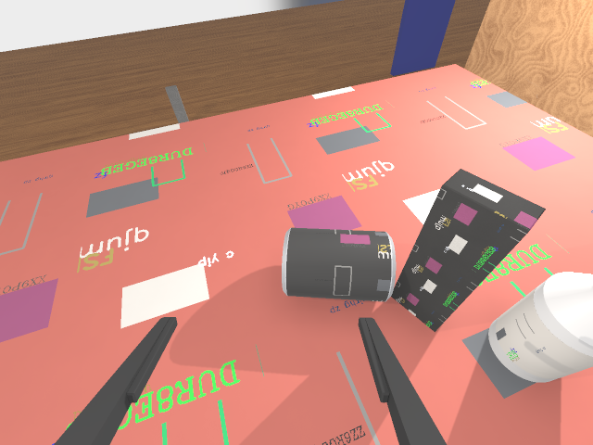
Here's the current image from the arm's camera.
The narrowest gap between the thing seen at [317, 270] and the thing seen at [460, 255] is 0.8 cm.
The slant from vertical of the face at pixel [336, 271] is 46°.
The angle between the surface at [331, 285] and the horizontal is 67°.
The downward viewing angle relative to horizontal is 50°.
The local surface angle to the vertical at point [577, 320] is 35°.
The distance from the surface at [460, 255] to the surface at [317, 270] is 12.2 cm.
